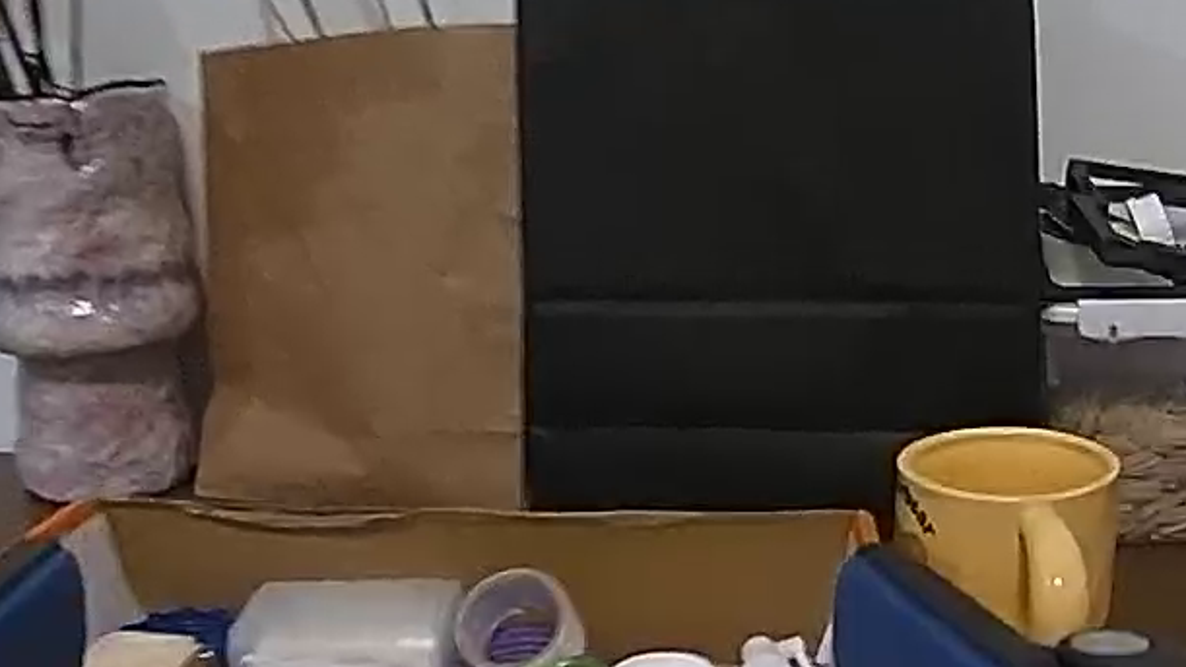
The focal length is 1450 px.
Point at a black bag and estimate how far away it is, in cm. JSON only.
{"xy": [773, 183], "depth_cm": 66.7}
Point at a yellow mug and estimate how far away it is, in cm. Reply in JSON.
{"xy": [1012, 522], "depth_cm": 52.0}
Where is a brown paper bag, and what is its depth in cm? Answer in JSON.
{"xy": [367, 264], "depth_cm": 78.3}
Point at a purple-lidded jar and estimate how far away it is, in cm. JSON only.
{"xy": [515, 642], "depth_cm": 53.4}
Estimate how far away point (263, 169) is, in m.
0.823
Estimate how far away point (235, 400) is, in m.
0.836
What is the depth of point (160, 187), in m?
0.821
